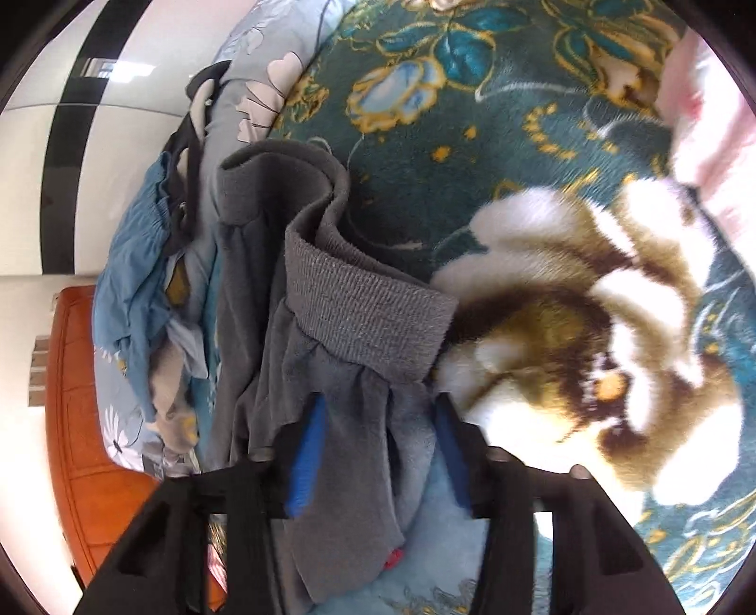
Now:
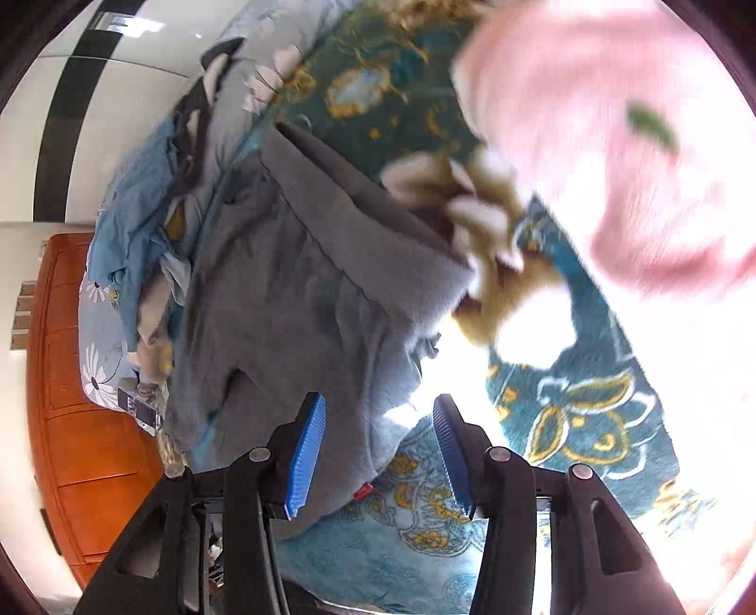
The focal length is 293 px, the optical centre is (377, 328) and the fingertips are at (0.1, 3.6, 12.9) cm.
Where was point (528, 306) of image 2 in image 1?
[697, 434]
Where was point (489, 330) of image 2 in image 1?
[650, 472]
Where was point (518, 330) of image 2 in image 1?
[681, 465]
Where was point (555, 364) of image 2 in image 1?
[711, 497]
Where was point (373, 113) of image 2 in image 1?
[428, 122]
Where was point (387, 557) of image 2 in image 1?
out of view
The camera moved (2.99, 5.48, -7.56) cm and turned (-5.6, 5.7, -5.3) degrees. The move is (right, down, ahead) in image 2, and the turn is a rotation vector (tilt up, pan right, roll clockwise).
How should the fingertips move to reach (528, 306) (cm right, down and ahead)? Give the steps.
In image 1: (697, 434)
Lens distortion: too large to triangulate
Depth by eye ≈ 14.1 cm
Right of the camera ≈ 8.0 cm
Down from the camera ≈ -1.2 cm
Offset = (right, down, depth) - fingertips = (8.0, -1.2, 14.1) - (0.1, 3.6, 12.9) = (7.9, -4.8, 1.2) cm
Is that point where the fingertips would close? no
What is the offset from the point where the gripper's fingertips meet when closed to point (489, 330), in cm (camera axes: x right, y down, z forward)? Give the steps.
In image 1: (650, 472)
Lens distortion: too large to triangulate
Depth by eye ≈ 15.5 cm
Right of the camera ≈ 6.2 cm
Down from the camera ≈ 0.1 cm
Offset = (right, down, depth) - fingertips = (6.2, 0.1, 15.5) - (0.1, 3.6, 12.9) = (6.1, -3.5, 2.6) cm
Is that point where the fingertips would close? no
